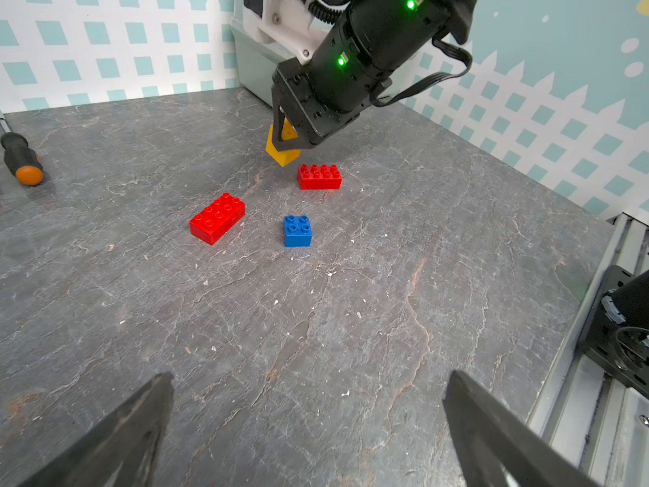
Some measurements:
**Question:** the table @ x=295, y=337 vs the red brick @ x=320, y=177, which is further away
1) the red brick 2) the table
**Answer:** 1

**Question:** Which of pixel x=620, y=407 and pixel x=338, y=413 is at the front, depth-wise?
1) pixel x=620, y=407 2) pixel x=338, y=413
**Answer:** 2

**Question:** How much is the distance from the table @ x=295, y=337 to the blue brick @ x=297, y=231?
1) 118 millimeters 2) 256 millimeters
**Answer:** 1

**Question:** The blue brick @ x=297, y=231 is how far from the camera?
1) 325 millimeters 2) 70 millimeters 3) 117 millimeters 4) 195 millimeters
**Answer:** 1

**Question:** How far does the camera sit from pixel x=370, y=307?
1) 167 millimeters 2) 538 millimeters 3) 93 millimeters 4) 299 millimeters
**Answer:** 4

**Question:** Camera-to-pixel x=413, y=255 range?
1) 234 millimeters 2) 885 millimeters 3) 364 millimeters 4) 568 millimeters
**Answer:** 3

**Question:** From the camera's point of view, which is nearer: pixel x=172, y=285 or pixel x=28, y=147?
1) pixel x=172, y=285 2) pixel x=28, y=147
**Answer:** 1

